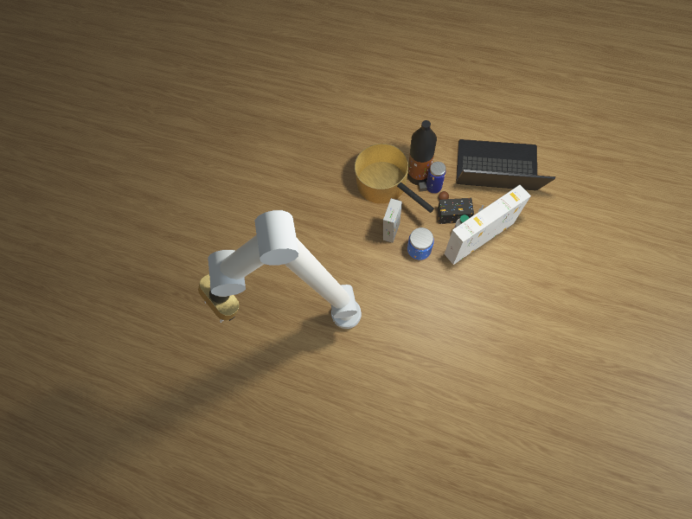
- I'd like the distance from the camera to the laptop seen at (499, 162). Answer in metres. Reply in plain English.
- The estimated depth of the laptop seen at (499, 162) from the camera is 1.68m.
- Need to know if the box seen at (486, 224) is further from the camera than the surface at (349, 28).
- No
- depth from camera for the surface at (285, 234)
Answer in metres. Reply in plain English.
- The distance between the lens and the surface at (285, 234) is 0.84m.
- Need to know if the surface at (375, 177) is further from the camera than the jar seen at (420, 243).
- Yes
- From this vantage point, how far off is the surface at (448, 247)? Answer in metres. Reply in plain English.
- The distance between the lens and the surface at (448, 247) is 1.50m.
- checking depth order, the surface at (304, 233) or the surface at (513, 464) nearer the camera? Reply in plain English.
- Depth-wise, of the surface at (304, 233) and the surface at (513, 464), the nearer is the surface at (513, 464).
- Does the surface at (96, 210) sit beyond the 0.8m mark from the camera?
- Yes
